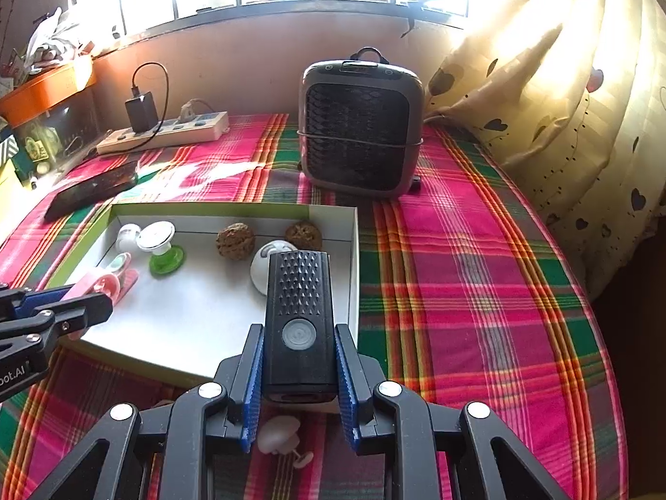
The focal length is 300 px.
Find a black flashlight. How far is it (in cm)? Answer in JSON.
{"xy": [296, 322], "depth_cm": 11.0}
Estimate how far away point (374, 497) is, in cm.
11.5
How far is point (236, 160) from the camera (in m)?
0.367
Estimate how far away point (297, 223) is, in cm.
23.2
